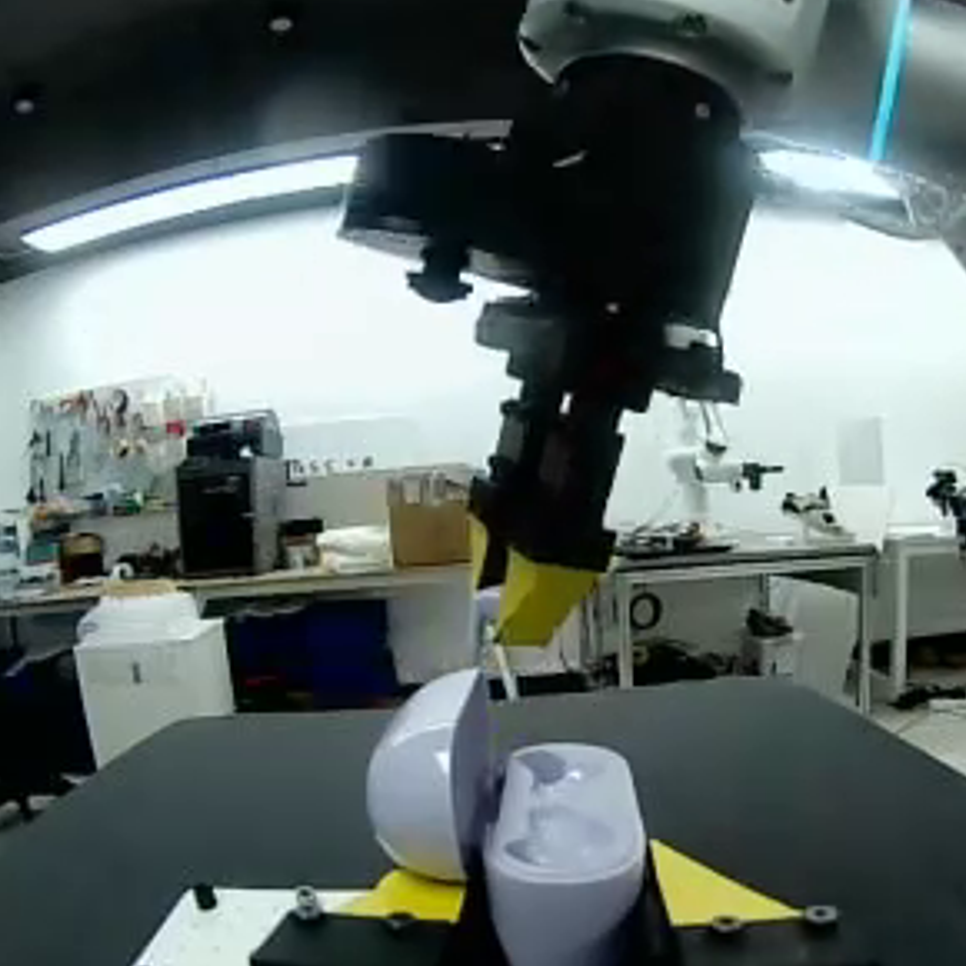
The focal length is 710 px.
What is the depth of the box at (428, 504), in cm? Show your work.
True size ≈ 33.0 cm
Edges: (428, 471), (428, 564)
Apparent size = 564 - 471 = 93 px
Depth = focal length × true size / apparent size = 710 × 33.0 / 93 = 251.9 cm
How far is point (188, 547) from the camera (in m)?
2.51
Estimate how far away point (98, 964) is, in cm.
25.4
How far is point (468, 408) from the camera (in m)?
3.03
